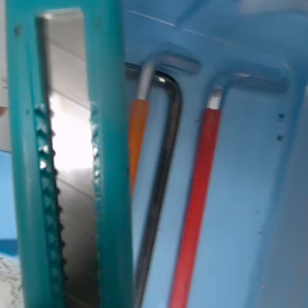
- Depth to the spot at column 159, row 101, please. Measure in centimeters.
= 22.5
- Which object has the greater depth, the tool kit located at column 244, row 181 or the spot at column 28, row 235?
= tool kit located at column 244, row 181
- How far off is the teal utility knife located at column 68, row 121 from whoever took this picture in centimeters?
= 7.4
